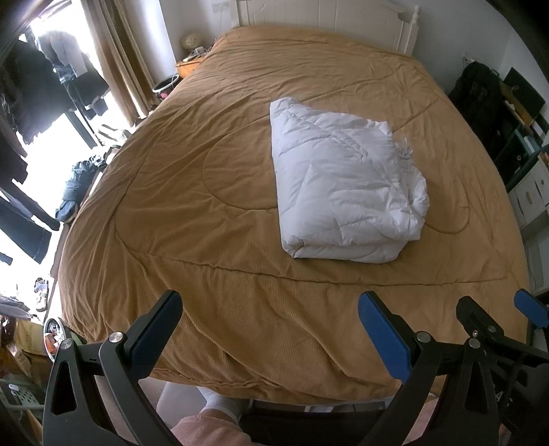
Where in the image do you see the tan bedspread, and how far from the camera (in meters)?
[205,191], 0.507 meters

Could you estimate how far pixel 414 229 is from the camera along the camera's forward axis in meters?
0.320

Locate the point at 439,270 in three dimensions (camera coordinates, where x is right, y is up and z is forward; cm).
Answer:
(40.5, -9.9, 37.9)

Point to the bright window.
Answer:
(50, 153)

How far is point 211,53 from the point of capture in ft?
3.395

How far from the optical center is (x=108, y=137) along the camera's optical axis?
1.236m

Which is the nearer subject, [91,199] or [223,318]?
[223,318]

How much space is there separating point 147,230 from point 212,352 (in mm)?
322

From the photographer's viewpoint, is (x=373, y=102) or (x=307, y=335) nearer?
(x=307, y=335)

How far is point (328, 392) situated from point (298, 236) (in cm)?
30.2

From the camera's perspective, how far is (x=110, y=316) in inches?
13.66

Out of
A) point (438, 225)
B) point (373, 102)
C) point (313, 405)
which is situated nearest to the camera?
point (313, 405)

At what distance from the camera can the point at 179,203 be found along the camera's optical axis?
0.492 meters

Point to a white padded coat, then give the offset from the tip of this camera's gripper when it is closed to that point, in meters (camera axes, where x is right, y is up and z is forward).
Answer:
(343,185), offset (0.133, 0.114, 0.231)

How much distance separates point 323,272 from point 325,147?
25.4 centimetres

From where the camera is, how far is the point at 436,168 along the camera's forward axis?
20.27 inches

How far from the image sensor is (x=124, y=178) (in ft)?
1.750

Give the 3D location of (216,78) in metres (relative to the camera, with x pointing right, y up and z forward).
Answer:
(-0.262, 0.738, 0.816)

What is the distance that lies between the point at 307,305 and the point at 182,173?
0.462 metres

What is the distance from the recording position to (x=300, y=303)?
0.374m
